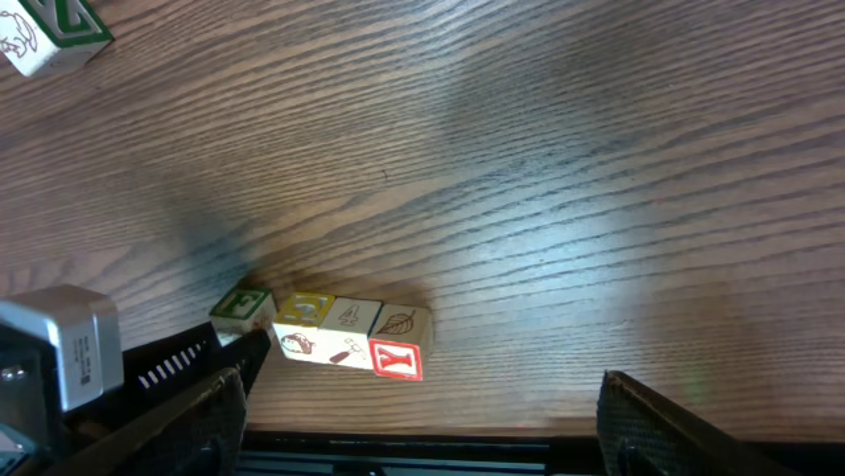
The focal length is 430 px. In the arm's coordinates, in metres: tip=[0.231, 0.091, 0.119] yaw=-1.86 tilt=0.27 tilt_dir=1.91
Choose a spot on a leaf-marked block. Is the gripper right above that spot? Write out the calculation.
Leaf-marked block: pixel (403, 329)
Spot straight below the gripper: (481, 162)
Gap right in the image: about -0.034 m
Gap up in the image: about -0.097 m
Image right, in the arm's axes = (cos(yaw), sin(yaw)) = (cos(-1.86), sin(-1.86)) = (-0.285, -0.958)
Image up, in the arm's axes = (-sin(yaw), cos(yaw)) = (0.958, -0.285)
Move = gap right * image right + gap up * image up = -0.034 * (-0.285, -0.958) + (-0.097) * (0.958, -0.285) = (-0.083, 0.060) m
New position = tip + move = (0.231, 0.091) + (-0.083, 0.060) = (0.148, 0.151) m
Length of the move = sqrt((-0.083)^2 + 0.060^2) = 0.102 m
Lined up (within 0.02 m)? 0.102 >= 0.02, so no
